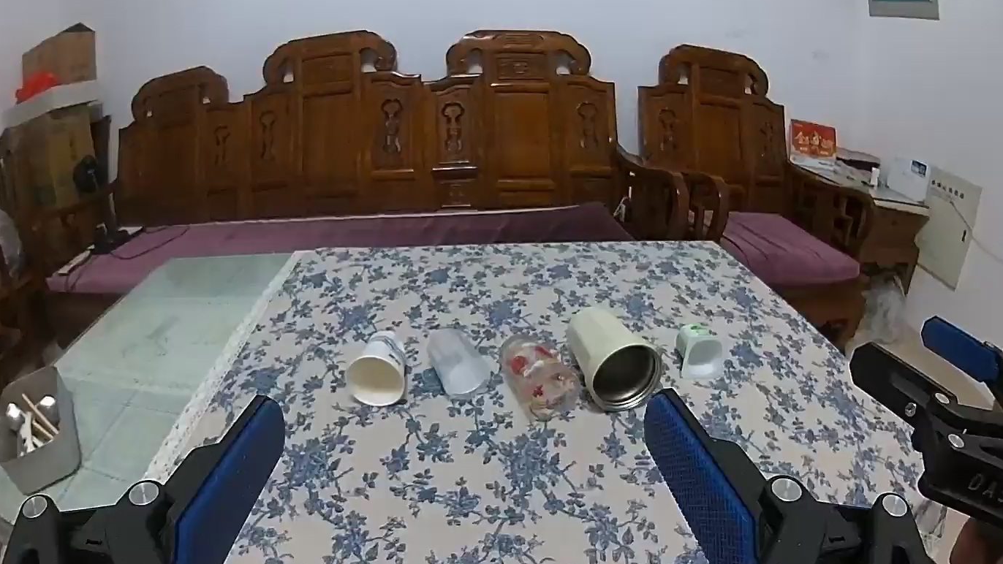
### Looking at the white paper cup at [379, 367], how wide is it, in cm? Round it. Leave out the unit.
7

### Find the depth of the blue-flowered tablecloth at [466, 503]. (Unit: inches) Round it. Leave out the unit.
15

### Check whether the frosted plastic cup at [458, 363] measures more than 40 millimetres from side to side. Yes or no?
yes

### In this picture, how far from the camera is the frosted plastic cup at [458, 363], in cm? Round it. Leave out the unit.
55

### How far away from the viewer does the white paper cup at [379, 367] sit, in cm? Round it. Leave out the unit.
51

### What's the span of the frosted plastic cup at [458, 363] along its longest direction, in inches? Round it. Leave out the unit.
4

